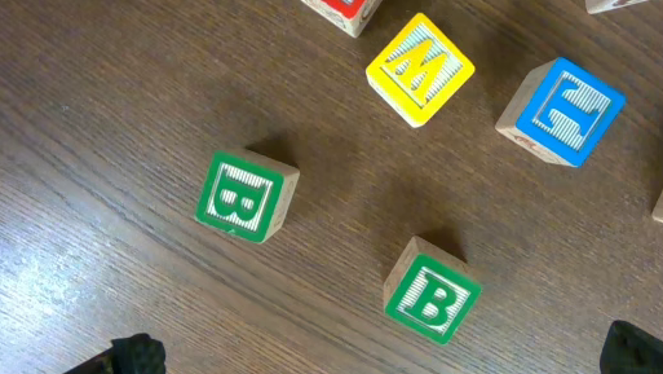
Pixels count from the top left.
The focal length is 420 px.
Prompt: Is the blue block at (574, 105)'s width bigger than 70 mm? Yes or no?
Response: no

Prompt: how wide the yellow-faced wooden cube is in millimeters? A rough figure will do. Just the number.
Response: 31

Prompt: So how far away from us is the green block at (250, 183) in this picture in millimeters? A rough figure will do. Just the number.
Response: 165

